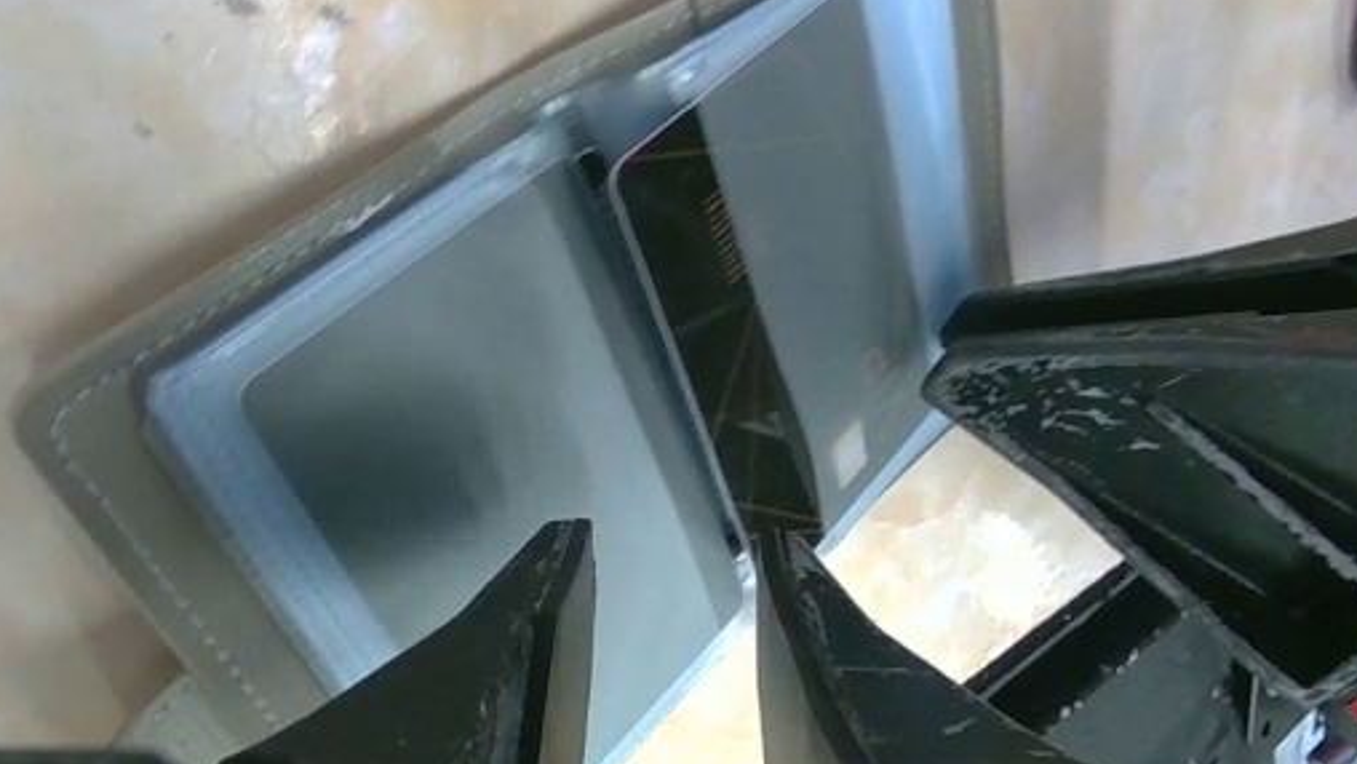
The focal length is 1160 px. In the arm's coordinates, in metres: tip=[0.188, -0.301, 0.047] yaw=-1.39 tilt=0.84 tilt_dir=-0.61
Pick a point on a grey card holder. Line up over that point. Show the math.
Grey card holder: pixel (594, 319)
Where the gripper would land: (568, 508)
Offset right in the picture ≈ 0.004 m
Offset up in the picture ≈ 0.028 m
Picture right, in the arm's axes = (cos(yaw), sin(yaw)) = (cos(-1.39), sin(-1.39)) = (0.180, -0.984)
Picture up, in the arm's axes = (-sin(yaw), cos(yaw)) = (0.984, 0.180)
Move = offset right × picture right + offset up × picture up = 0.004 × (0.180, -0.984) + 0.028 × (0.984, 0.180) = (0.028, 0.001) m
Target = tip + move = (0.188, -0.301) + (0.028, 0.001) = (0.216, -0.300) m
Distance to move = √(0.028² + 0.001²) = 0.028 m
Lined up before moving (within 0.02 m)? 0.028 ≥ 0.02, so no
